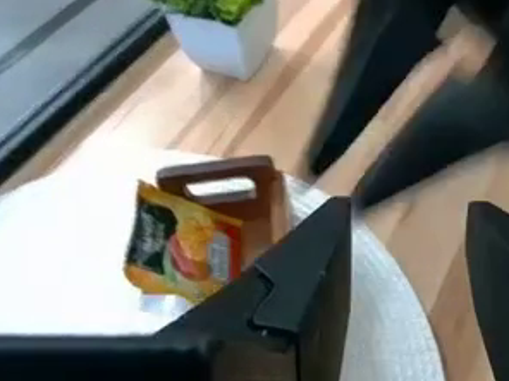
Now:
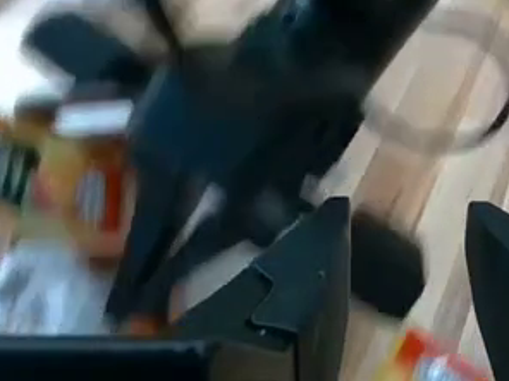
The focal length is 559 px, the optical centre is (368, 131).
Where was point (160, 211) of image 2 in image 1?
hidden
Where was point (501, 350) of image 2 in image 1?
on the gripper
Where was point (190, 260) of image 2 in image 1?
hidden
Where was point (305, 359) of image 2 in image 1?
on the gripper
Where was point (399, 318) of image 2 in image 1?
out of view
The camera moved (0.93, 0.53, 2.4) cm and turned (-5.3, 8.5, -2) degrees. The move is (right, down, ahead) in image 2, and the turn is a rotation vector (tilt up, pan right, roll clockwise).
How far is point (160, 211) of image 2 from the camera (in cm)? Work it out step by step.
Same point in image 1: hidden, so can't triangulate
Depth by eye: about 22.6 cm
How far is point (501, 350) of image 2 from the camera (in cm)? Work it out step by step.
Same point in image 1: it moves with the camera, so can't triangulate
Depth by eye: about 8.7 cm
